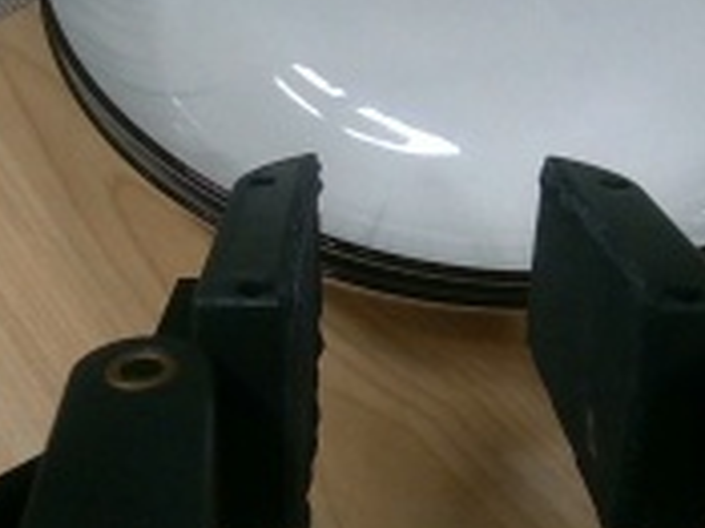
**Measure how far the spot at column 400, row 481 and the spot at column 477, row 135 are from each other. (in inches)**
3 inches

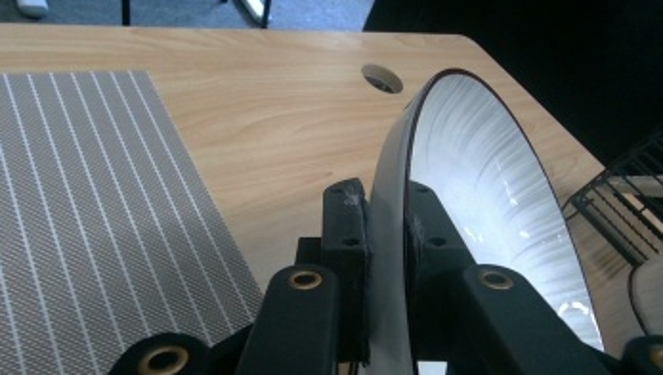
**Measure how far the spot at column 621, row 14 and the spot at column 528, row 0 are from each other.
1) 31 inches
2) 19 inches
3) 11 inches**
3

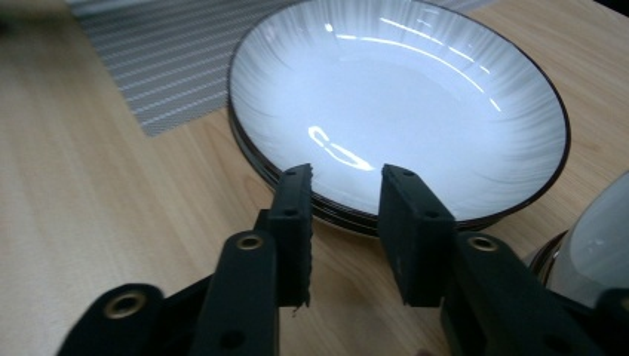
**Measure how far the spot at column 98, row 244 and the spot at column 255, row 58 are from each other. (in inches)**
5 inches

